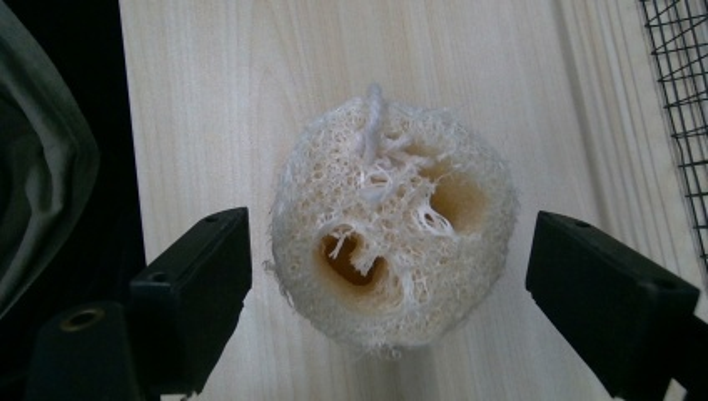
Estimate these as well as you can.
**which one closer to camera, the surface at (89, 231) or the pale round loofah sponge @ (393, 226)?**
The pale round loofah sponge @ (393, 226).

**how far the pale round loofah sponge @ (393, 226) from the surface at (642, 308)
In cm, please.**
4.9 cm.

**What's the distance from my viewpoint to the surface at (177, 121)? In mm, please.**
173 mm.

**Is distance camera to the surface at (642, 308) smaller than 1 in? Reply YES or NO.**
NO.

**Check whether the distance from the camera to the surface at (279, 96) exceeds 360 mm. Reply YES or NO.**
NO.

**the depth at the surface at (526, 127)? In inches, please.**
6.5 in.

